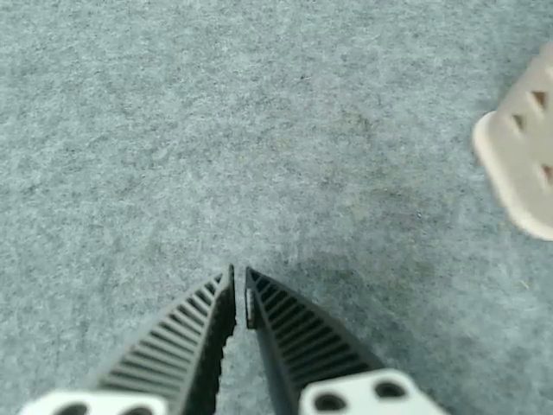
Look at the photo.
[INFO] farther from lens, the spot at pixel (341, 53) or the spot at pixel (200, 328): spot at pixel (341, 53)
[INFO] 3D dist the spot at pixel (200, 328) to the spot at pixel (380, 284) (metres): 0.081
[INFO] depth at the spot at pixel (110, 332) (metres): 0.149
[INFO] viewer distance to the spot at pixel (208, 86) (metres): 0.201
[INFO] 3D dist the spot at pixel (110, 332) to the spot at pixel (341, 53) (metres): 0.171
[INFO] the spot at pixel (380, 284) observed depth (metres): 0.151
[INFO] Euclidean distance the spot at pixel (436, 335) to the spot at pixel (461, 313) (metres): 0.013
